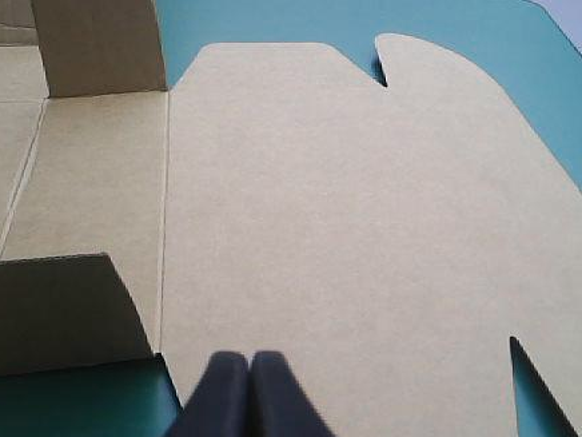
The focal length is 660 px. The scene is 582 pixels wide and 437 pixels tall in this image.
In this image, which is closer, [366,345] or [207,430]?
[207,430]

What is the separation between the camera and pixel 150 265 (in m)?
0.38

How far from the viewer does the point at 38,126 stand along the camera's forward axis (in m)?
0.48

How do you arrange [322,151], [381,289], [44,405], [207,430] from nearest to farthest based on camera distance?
[207,430]
[44,405]
[381,289]
[322,151]

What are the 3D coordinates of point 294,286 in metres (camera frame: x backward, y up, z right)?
(-0.379, -0.039, 0.002)

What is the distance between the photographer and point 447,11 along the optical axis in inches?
27.70

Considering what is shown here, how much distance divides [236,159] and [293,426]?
15.49 inches

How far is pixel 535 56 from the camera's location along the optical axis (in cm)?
63.0

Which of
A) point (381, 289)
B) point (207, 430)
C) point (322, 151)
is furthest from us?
point (322, 151)

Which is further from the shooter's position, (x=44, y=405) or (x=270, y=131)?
(x=270, y=131)

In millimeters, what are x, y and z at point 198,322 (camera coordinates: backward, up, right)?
(-352, -56, -50)

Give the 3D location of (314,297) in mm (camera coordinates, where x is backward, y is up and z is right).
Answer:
(-374, -45, 13)

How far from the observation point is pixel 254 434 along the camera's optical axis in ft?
0.32

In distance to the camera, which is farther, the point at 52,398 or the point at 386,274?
the point at 386,274

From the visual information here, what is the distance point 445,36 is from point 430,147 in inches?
7.88

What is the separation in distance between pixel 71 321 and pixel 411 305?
0.19 m

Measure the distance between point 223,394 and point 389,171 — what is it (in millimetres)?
390

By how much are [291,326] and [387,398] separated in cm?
6.3

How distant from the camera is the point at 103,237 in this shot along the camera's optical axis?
0.40 meters

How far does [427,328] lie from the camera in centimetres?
36.4

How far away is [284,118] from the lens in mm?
525

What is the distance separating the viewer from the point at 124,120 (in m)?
0.50

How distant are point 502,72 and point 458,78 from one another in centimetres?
4.1
